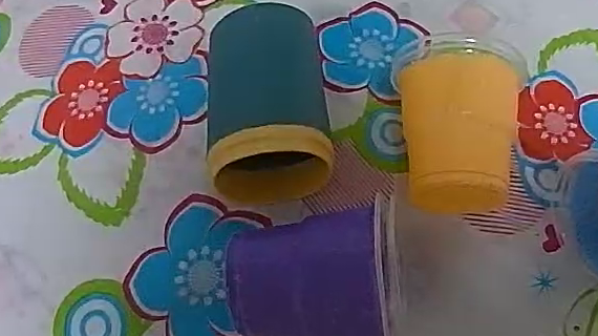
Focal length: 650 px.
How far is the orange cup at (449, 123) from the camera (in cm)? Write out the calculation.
Actual span ≈ 6.0 cm
Endpoints: (403, 123), (515, 123)
Span in pixels = 515 - 403 = 112 px
Depth = focal length * actual span / span in pixels = 650 * 6.0 / 112 = 34.8 cm
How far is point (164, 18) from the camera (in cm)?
42.5
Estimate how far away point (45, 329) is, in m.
0.32
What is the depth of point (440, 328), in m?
0.33
